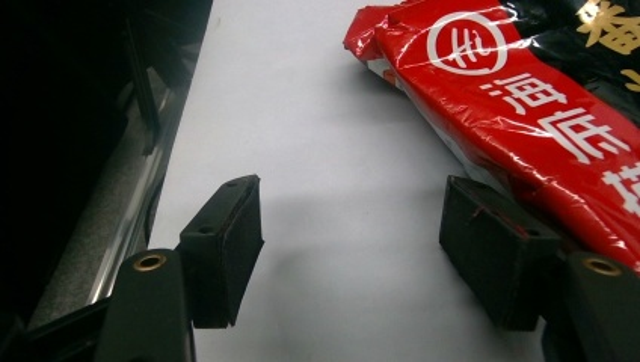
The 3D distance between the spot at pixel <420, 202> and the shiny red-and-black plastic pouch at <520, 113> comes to 1.7 inches.
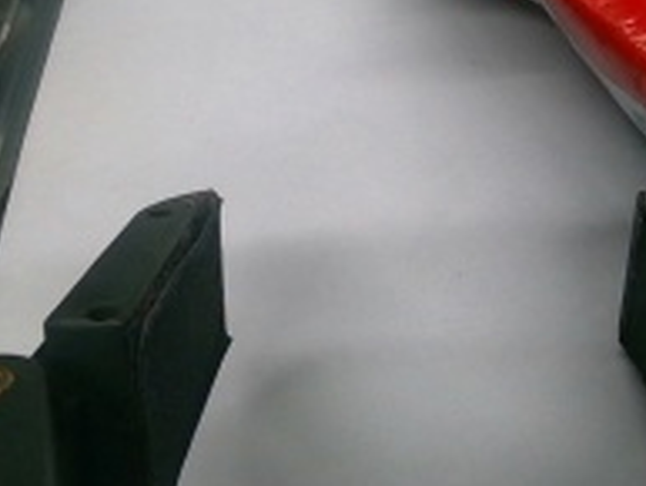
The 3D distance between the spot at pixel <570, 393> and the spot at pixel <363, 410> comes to 1.2 inches.
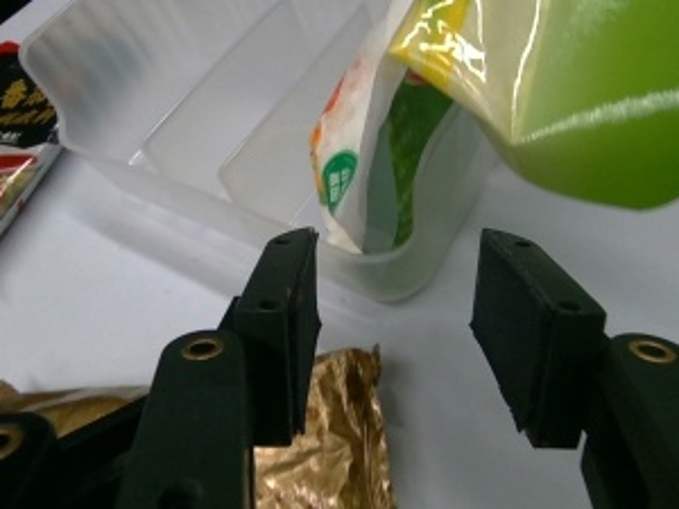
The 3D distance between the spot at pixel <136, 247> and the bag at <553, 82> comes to 10.0 inches.
